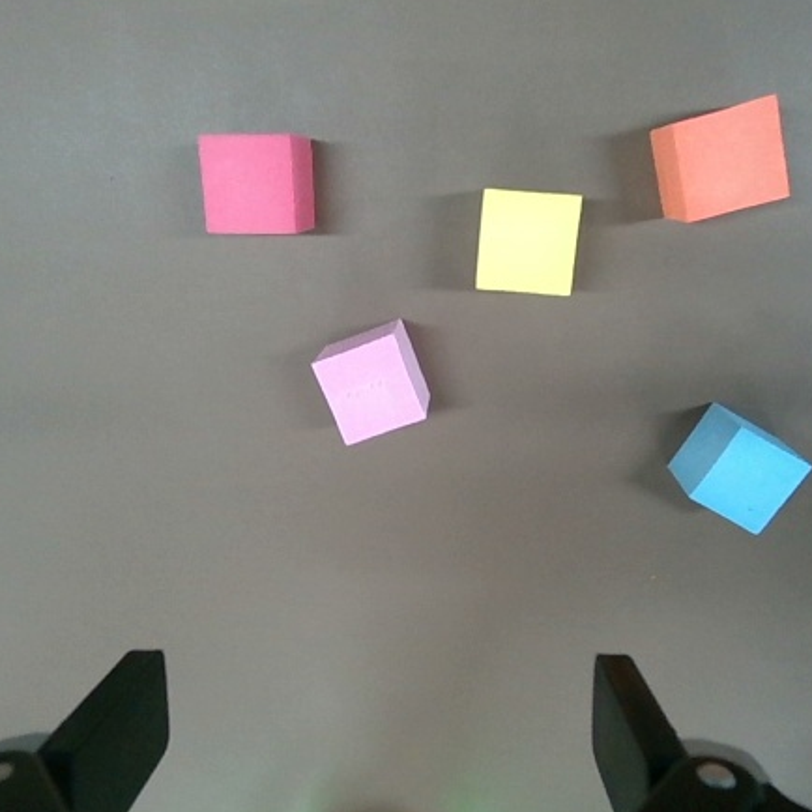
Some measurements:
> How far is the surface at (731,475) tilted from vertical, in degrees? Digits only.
88
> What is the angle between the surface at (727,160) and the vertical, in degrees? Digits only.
90
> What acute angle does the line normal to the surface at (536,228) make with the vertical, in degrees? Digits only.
0
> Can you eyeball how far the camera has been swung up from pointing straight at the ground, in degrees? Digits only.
18
